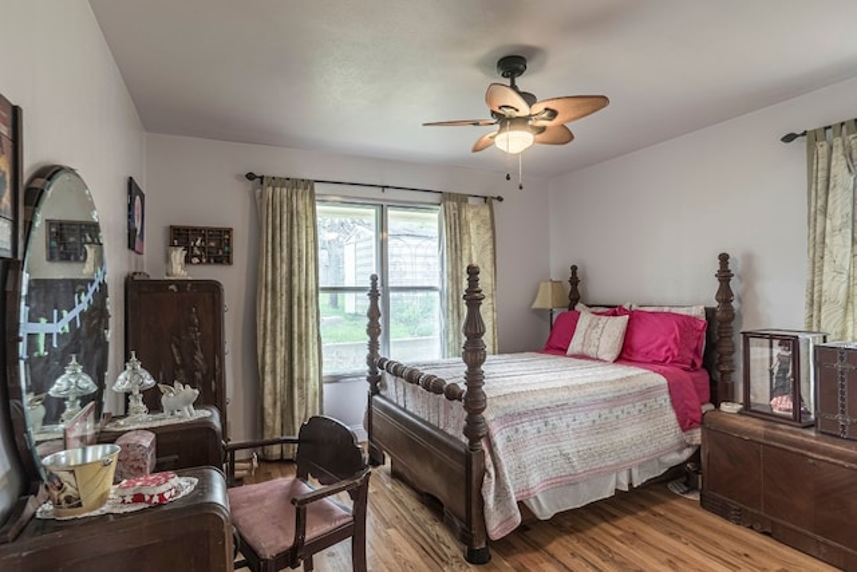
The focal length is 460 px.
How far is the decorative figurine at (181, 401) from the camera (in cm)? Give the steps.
Opposite edges: (160, 391), (199, 391)
Actual size: about 17.3 cm
Size in pixels = 199 - 160 = 39 px
Distance from the camera = focal length * actual size / size in pixels = 460 * 17.3 / 39 = 204.1 cm
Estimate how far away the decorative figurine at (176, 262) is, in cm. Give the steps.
Opposite edges: (176, 246), (176, 277)
Actual size: about 21.8 cm
Size in pixels = 277 - 246 = 31 px
Distance from the camera = focal length * actual size / size in pixels = 460 * 21.8 / 31 = 323.5 cm
